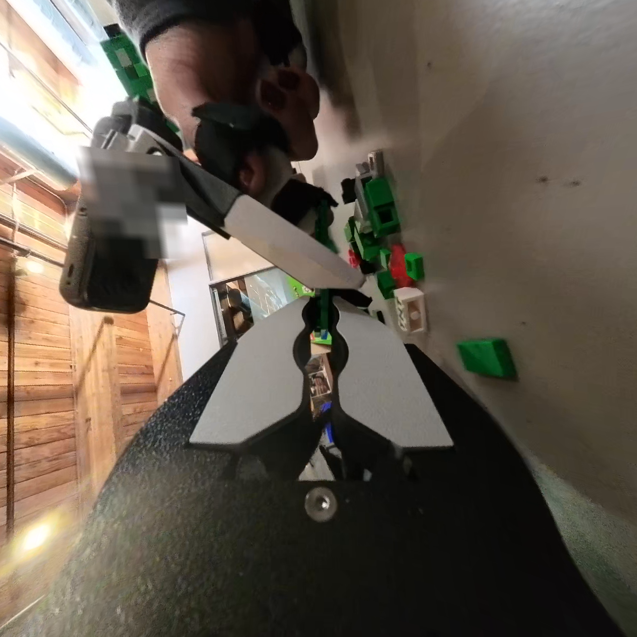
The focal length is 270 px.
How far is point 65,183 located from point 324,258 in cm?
348.9

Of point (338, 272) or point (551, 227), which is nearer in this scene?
point (551, 227)

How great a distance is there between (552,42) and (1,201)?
422.5 cm

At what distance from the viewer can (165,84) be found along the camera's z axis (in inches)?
4.65

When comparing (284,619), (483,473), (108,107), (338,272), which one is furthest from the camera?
(108,107)

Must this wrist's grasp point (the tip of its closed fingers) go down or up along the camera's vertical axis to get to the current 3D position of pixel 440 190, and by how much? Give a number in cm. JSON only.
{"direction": "up", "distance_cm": 2.3}

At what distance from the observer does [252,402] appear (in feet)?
0.24

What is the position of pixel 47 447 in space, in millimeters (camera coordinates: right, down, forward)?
(-2415, 1152, 2383)

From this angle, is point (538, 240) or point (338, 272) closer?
point (538, 240)

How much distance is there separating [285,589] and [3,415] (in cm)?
337.8

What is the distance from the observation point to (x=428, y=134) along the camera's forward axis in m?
0.07

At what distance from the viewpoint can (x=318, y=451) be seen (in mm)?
427

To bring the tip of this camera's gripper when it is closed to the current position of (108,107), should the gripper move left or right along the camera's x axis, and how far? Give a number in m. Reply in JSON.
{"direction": "left", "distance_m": 2.879}

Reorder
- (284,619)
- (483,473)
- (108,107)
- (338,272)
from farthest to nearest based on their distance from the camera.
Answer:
(108,107)
(338,272)
(483,473)
(284,619)

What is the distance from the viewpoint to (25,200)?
2.86 m

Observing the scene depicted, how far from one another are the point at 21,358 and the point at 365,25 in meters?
3.55

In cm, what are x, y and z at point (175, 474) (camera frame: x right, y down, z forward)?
(-3.1, 3.4, 5.8)

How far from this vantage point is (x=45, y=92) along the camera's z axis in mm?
3335

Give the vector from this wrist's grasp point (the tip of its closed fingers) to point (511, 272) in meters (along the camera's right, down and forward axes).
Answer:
(0.037, 0.000, -0.093)

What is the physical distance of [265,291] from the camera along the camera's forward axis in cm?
429.4

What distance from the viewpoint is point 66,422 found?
102.46 inches

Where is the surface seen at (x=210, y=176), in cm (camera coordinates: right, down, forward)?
(-4.2, -5.5, 10.4)

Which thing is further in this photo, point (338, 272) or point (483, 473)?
point (338, 272)

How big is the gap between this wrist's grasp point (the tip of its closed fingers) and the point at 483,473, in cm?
10.2

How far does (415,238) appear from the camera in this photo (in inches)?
3.54

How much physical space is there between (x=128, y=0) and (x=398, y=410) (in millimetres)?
194

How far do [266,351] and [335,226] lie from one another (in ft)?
0.66
